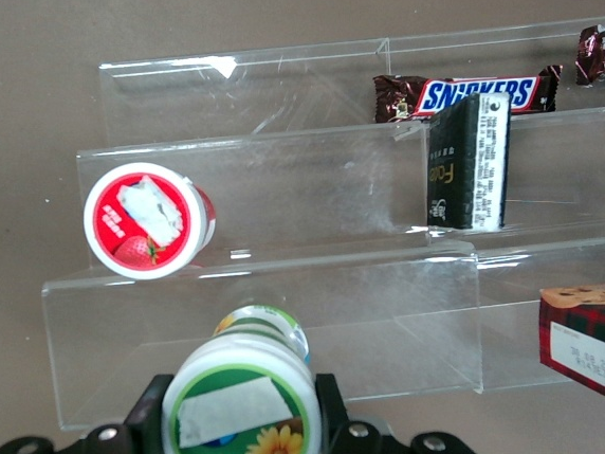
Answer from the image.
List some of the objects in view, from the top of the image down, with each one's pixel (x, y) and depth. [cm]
1. Snickers bar: [399, 97], 31.8 cm
2. clear acrylic display rack: [319, 209], 28.2 cm
3. red and white container: [142, 220], 18.8 cm
4. red plaid box: [571, 320], 19.3 cm

